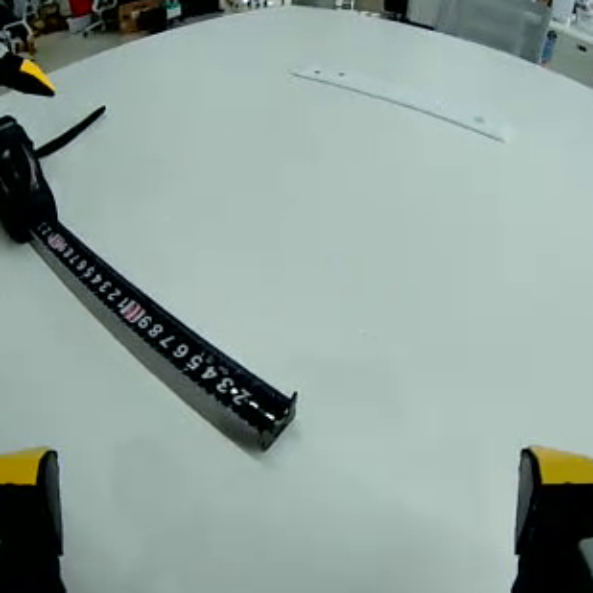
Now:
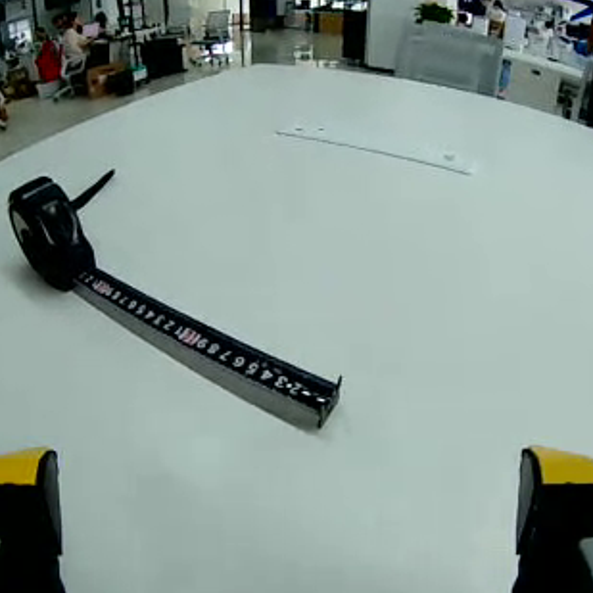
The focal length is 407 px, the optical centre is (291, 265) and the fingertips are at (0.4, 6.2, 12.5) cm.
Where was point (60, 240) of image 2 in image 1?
[16, 187]
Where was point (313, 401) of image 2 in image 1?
[259, 417]
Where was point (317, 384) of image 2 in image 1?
[268, 395]
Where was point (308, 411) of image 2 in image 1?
[250, 430]
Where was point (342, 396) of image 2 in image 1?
[298, 412]
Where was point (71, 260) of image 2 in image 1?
[30, 208]
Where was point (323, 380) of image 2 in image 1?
[276, 392]
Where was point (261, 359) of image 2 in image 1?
[207, 352]
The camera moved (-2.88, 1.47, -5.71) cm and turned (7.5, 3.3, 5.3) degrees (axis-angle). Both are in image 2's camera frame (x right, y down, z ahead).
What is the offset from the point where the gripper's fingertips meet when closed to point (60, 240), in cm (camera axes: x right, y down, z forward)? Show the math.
In image 1: (16, 187)
Lens distortion: too large to triangulate
Depth by eye ≈ 29.3 cm
Right of the camera ≈ -18.8 cm
Down from the camera ≈ -2.0 cm
Offset = (right, down, depth) − fingertips = (-18.8, -2.0, 29.3) − (0.4, 6.2, 12.5) = (-19.2, -8.2, 16.8) cm
Between the fingers? no
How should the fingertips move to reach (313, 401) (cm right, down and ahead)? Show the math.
In image 1: (259, 417)
Lens distortion: small
With the camera's turn undone = (259, 417) rotated by (-7.5, -3.3, -5.3) degrees = (250, 486)
Shift in y = 486 − 401 = 85 px
Pixels from centre = 486 − 265 = 221 px
Depth = (focal length × move down − pixels from centre × move ahead) ÷ shift = (407 × 1.47 − 221 × (-5.71)) ÷ 85 = (598.29 − (-1261.91)) ÷ 85 = 1860.2 ÷ 85 = 21.9 cm
Right of the camera ≈ 1.2 cm
Down from the camera ≈ 7.6 cm
Offset = (right, down, depth) − fingertips = (1.2, 7.6, 21.9) − (0.4, 6.2, 12.5) = (0.8, 1.4, 9.4) cm
Between the fingers? no
